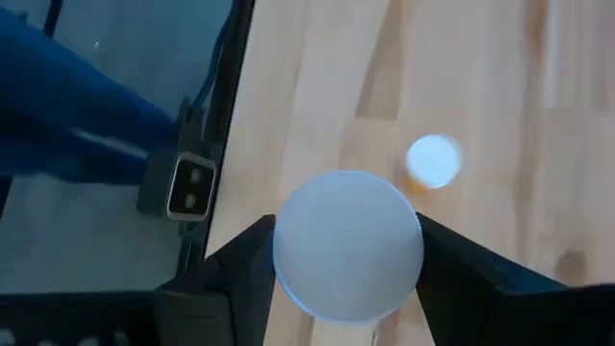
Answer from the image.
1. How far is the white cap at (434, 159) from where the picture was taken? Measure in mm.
I'd say 160 mm.
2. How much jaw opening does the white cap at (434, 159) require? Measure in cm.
Somewhere near 3 cm.
